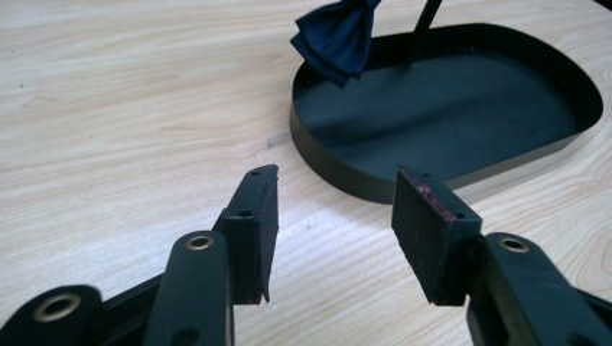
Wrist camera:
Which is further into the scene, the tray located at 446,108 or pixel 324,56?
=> The tray located at 446,108.
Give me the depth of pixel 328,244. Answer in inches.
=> About 8 inches.
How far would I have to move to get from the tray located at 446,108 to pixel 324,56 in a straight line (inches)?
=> About 6 inches.
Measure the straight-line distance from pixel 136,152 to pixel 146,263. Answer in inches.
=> About 3 inches.
